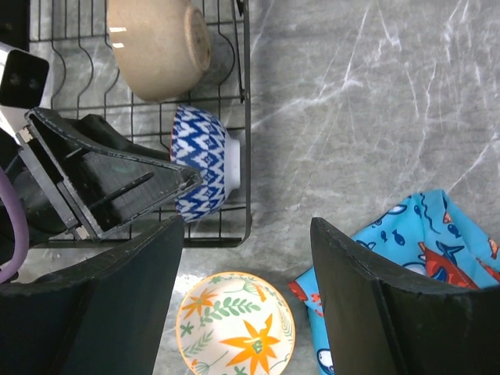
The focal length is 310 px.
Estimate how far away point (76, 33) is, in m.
0.40
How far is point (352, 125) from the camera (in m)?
0.36
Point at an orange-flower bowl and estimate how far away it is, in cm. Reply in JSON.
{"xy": [235, 327], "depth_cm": 35.3}
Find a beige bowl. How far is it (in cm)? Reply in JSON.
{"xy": [160, 37], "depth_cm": 27.3}
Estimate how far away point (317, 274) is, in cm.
12.9
